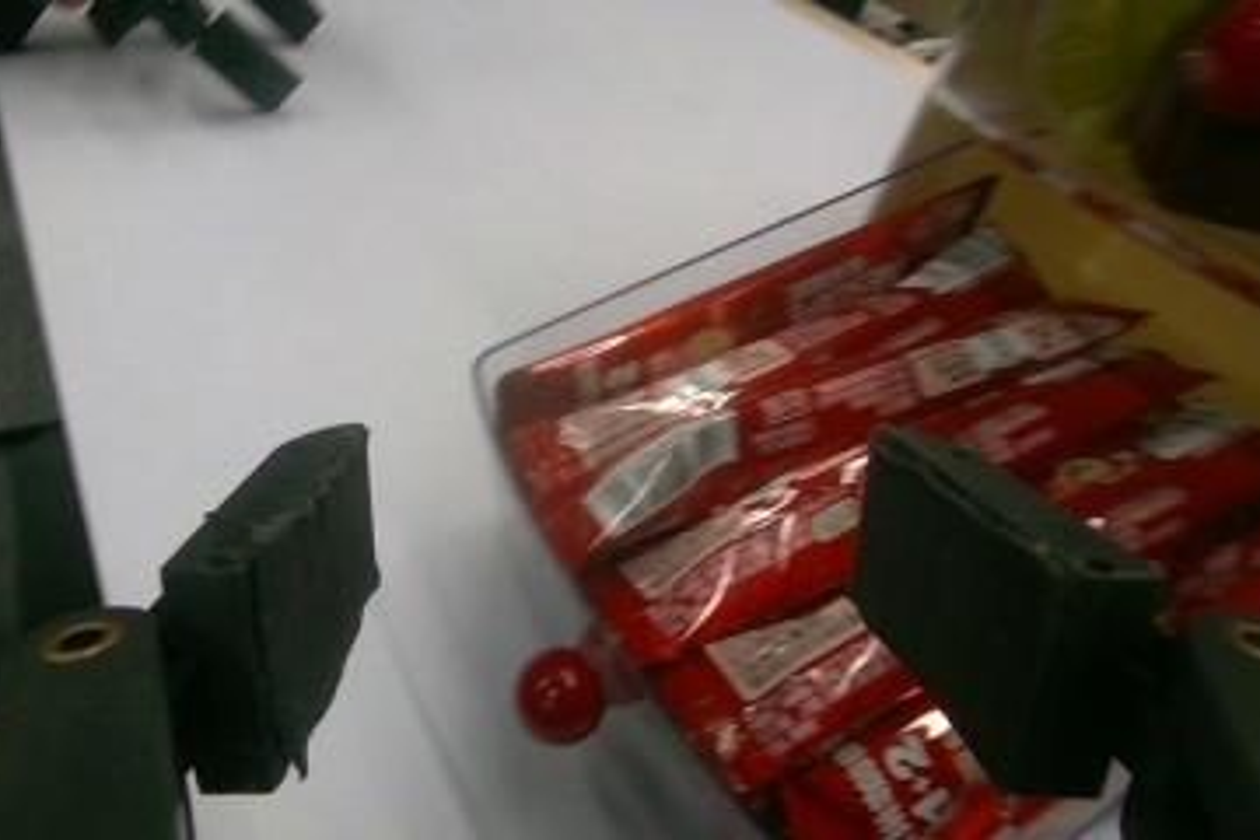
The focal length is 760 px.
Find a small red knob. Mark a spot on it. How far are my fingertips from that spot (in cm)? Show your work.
Where the fingertips would meet: pixel (604, 464), depth ~ 11.2 cm
Small red knob: pixel (558, 691), depth ~ 13.4 cm
Forward = object depth - fingertip depth = 13.4 - 11.2 = 2.2 cm
Right of the fingertips ~ -0.6 cm
Down from the fingertips ~ 4.1 cm
Total distance = sqrt(forward**2 + right**2 + down**2) = sqrt(2.2**2 + (-0.6)**2 + 4.1**2) = 4.7 cm
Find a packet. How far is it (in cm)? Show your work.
Position in the image: (789, 292)
Edge pixels: (737, 281), (760, 336)
Span in the image = sqrt((760 - 737)**2 + (336 - 281)**2) = 60 px
Physical span ~ 1.4 cm
Distance = focal length * physical span / span in the image = 760 * 1.4 / 60 = 17.7 cm
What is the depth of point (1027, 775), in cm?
6.9
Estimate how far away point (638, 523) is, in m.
0.140
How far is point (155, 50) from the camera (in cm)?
36.3
